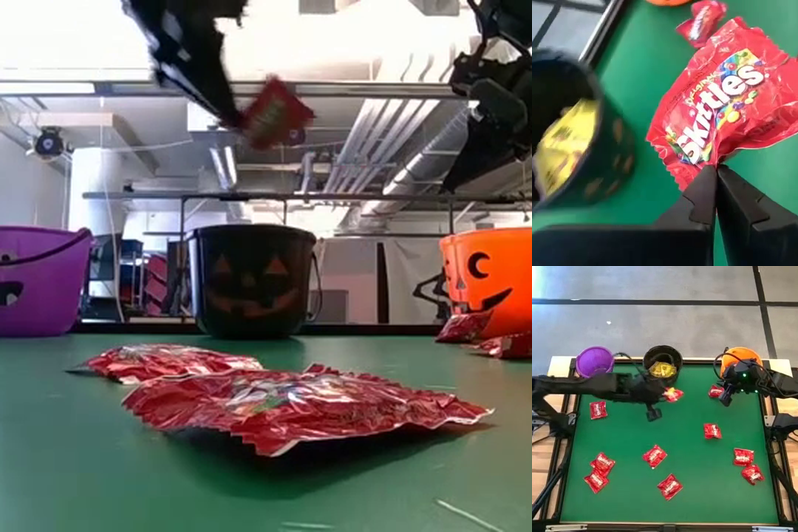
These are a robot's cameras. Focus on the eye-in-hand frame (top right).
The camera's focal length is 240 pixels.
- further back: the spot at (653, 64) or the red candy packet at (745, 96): The spot at (653, 64).
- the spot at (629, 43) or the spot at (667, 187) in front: The spot at (667, 187).
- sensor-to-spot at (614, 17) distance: 440 millimeters.
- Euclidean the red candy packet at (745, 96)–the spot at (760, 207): 67 millimeters.
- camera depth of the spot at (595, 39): 428 millimeters.
